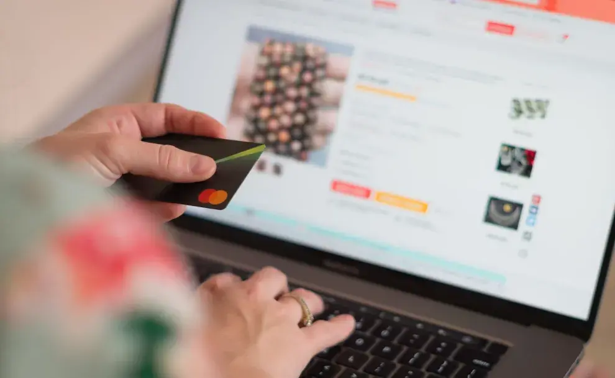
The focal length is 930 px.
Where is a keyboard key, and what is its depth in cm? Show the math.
Pixel: (476, 358)
Edges: (455, 354), (497, 362)
Size in pixels = sqrt((497 - 455)^2 + (362 - 354)^2) = 43 px
Real size ≈ 2.7 cm
Depth = focal length * real size / size in pixels = 930 * 2.7 / 43 = 58.4 cm
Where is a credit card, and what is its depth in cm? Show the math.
Pixel: (209, 189)
Edges: (129, 190), (262, 153)
Size in pixels = sqrt((262 - 129)^2 + (190 - 153)^2) = 138 px
Real size ≈ 8.3 cm
Depth = focal length * real size / size in pixels = 930 * 8.3 / 138 = 55.9 cm
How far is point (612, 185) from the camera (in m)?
0.613
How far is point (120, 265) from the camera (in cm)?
30.4
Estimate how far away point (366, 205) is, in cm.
67.1
